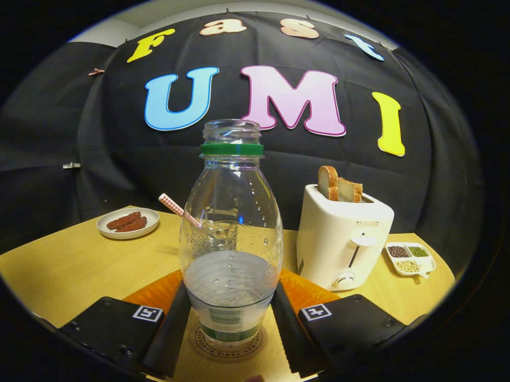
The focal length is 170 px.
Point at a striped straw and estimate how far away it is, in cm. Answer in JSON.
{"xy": [164, 199], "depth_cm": 25.2}
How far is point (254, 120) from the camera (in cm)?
47.7
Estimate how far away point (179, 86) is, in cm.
51.2
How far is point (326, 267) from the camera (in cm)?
18.3
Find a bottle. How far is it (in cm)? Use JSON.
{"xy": [230, 234], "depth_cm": 8.3}
